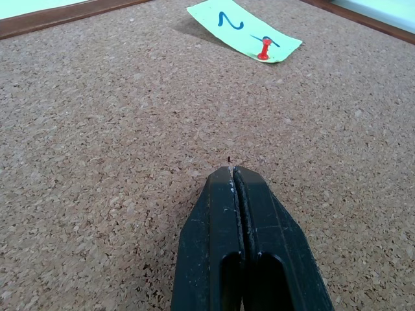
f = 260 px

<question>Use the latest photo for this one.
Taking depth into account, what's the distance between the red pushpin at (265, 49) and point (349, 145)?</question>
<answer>9.0 cm</answer>
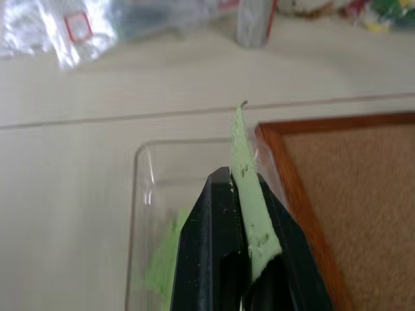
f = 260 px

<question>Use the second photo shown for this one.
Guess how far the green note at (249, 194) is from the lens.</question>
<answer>7.1 cm</answer>
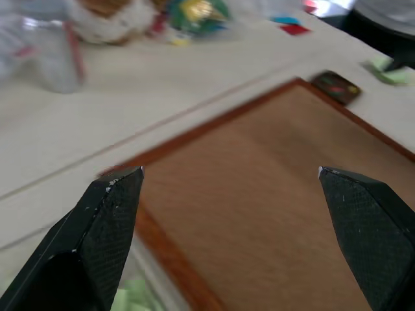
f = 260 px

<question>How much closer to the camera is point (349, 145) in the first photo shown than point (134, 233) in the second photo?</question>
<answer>6.9 cm</answer>
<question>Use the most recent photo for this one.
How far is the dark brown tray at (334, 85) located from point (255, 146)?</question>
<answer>24.9 cm</answer>
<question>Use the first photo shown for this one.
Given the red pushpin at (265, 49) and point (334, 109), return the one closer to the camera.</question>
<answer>point (334, 109)</answer>
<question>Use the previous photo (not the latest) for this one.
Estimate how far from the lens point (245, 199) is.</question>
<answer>7.1 cm</answer>
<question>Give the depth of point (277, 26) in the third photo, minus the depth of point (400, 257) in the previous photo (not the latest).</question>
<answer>42.8 cm</answer>
